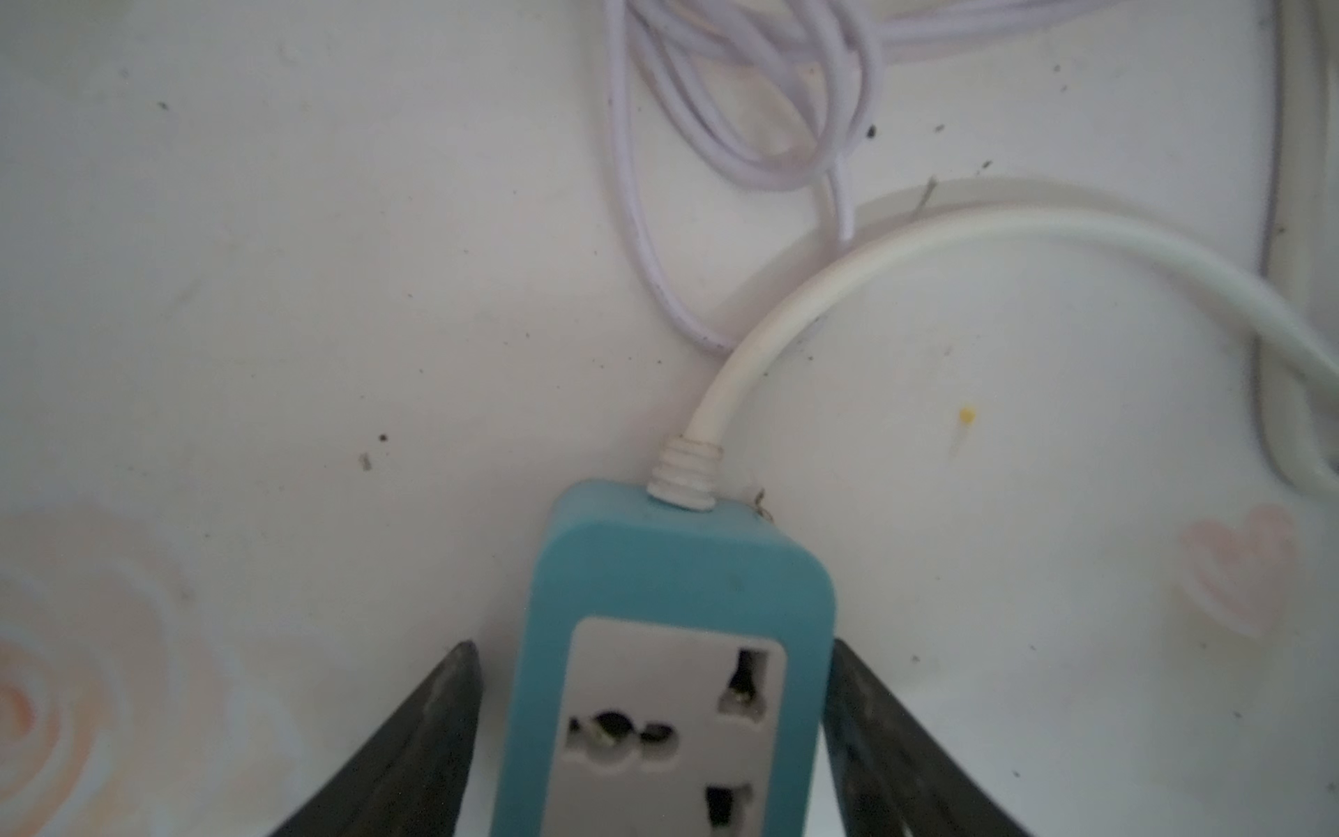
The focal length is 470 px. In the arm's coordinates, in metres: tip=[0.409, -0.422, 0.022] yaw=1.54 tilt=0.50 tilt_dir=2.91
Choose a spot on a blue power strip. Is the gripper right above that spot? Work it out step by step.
Blue power strip: pixel (639, 559)
Spot straight below the gripper: (655, 670)
Gap right in the picture ≈ -0.005 m
Gap up in the picture ≈ 0.027 m
Picture right, in the arm's axes = (cos(yaw), sin(yaw)) = (cos(1.54), sin(1.54)) = (0.031, 1.000)
Picture up, in the arm's axes = (-sin(yaw), cos(yaw)) = (-1.000, 0.031)
Move = gap right * picture right + gap up * picture up = -0.005 * (0.031, 1.000) + 0.027 * (-1.000, 0.031) = (-0.027, -0.004) m
New position = tip + move = (0.409, -0.422) + (-0.027, -0.004) = (0.382, -0.426) m
Length of the move = sqrt((-0.027)^2 + (-0.004)^2) = 0.027 m
Lined up (within 0.02 m)? 0.027 >= 0.02, so no
